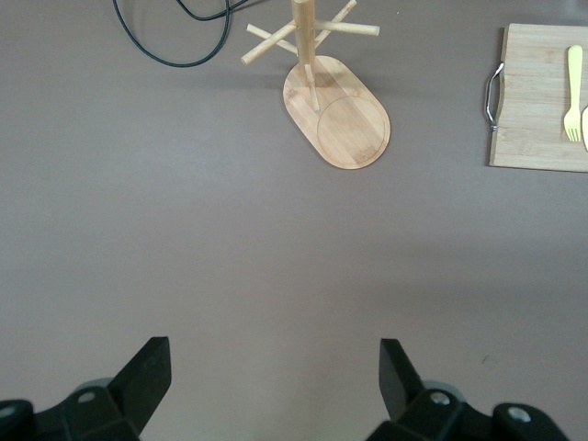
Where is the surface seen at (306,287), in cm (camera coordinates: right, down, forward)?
(1.8, 11.8, 67.0)

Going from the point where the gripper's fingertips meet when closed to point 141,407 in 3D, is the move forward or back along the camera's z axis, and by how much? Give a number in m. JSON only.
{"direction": "back", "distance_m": 0.040}

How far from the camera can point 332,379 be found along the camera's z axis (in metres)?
0.68

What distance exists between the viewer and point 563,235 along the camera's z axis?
2.101 feet

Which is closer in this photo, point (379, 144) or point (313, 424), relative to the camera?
point (379, 144)

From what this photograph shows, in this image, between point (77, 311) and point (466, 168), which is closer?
point (466, 168)

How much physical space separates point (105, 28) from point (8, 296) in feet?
1.80

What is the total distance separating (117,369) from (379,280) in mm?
544

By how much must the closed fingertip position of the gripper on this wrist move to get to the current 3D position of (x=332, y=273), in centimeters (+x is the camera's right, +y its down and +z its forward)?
(7.6, 2.9, 50.1)

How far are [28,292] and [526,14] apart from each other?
105.7 cm

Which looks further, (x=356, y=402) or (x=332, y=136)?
(x=356, y=402)

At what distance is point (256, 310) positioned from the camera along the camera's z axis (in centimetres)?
67.7

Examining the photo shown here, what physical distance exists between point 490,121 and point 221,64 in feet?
1.61

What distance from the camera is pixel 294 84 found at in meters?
0.63

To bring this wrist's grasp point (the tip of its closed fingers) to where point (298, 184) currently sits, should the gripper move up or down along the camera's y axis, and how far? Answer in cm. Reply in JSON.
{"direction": "up", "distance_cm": 13.6}

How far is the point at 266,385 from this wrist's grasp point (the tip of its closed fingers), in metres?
0.58

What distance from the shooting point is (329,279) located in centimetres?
66.6

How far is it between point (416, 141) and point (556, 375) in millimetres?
509

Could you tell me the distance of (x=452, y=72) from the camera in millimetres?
627

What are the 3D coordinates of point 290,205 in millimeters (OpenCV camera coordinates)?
(-11, -35, 659)

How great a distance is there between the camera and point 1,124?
2.201ft

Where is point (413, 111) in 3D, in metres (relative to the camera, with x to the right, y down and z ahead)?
(0.210, -0.202, 0.636)

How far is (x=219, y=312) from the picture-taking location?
681 mm

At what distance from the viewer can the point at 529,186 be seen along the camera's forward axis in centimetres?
63.6

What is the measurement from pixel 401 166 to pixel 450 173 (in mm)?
90
